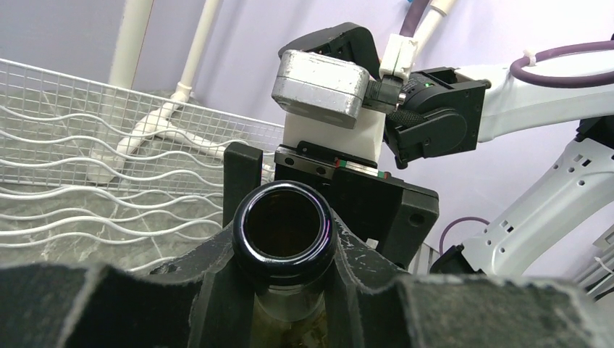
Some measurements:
pixel (596, 111) z distance from camera	10.9 in
pixel (35, 115) camera depth	18.9 in
sensor-to-pixel (240, 58) distance	31.5 in
pixel (73, 214) z-depth	14.6 in
pixel (36, 236) depth (from camera)	13.0 in
relative depth pixel (266, 51) wrt pixel (34, 204)	16.2 in
measured distance pixel (35, 115) to pixel (73, 214)	8.9 in
